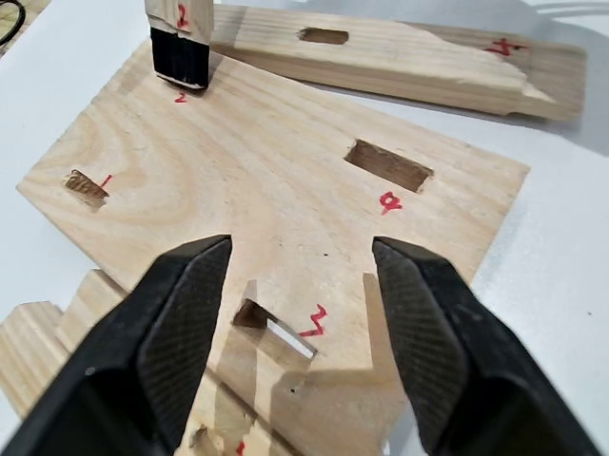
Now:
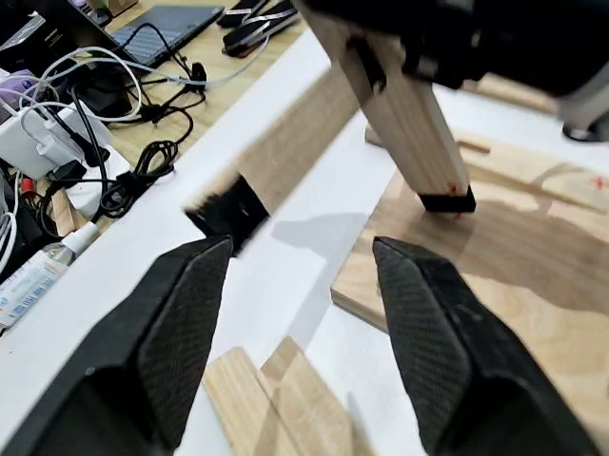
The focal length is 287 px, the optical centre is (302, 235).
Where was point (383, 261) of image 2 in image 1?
on the gripper
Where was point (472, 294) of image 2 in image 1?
on the gripper
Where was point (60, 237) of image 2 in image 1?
out of view
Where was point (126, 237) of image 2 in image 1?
out of view
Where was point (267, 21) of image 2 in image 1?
out of view
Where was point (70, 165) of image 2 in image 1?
out of view
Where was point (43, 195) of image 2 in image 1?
out of view
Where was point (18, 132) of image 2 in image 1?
out of view
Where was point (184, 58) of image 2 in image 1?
out of view
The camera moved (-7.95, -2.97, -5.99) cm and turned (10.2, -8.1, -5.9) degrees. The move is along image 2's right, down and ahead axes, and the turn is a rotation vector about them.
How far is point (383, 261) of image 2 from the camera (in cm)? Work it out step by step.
In image 1: it moves with the camera, so can't triangulate
Estimated depth ≈ 9.2 cm
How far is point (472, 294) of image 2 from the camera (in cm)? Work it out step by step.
In image 1: it moves with the camera, so can't triangulate
Estimated depth ≈ 6.3 cm
